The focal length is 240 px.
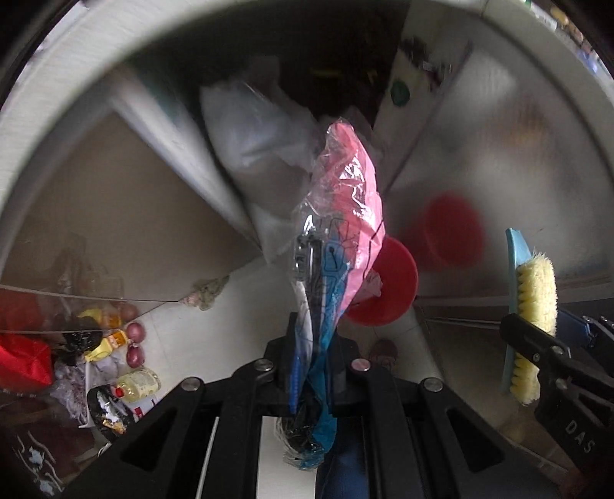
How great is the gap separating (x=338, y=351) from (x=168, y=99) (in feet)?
1.056

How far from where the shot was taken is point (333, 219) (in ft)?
0.337

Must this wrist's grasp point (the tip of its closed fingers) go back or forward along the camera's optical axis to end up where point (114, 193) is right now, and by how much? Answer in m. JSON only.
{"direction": "forward", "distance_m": 0.057}

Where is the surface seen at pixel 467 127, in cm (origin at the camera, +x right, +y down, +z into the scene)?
(21.0, -17.4, 22.7)

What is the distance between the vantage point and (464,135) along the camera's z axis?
0.787ft

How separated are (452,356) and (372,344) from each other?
263 millimetres

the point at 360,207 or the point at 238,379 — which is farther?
the point at 360,207

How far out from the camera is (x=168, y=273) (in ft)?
1.589

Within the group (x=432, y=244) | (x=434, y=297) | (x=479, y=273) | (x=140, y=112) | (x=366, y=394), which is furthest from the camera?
(x=434, y=297)

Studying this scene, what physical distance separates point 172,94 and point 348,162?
0.307 metres

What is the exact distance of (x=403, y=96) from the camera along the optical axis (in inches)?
12.12

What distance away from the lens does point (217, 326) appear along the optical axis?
0.741m

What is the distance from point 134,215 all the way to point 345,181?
0.286 m

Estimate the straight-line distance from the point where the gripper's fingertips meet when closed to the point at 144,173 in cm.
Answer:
22.7

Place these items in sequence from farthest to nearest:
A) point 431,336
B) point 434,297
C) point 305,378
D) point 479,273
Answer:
point 431,336
point 434,297
point 479,273
point 305,378

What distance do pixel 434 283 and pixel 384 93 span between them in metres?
0.452

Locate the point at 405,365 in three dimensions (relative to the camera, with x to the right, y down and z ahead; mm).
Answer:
(321, 366, 687)

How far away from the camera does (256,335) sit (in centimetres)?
73.7

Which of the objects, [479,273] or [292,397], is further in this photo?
[479,273]

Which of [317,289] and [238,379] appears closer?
[238,379]

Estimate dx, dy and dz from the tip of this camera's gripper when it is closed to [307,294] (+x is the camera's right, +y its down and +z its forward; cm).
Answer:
(-0.1, -2.0, -3.5)

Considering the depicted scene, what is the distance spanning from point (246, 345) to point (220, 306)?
0.526ft

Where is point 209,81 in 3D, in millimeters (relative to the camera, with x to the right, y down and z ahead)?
(-161, -281, 272)

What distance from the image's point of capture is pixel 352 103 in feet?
1.437

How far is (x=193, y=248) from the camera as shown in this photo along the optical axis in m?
0.440

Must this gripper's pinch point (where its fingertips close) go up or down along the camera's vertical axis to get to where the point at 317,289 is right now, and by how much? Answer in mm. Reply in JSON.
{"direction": "up", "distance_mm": 22}

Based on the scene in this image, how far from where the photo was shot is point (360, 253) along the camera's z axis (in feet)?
0.332
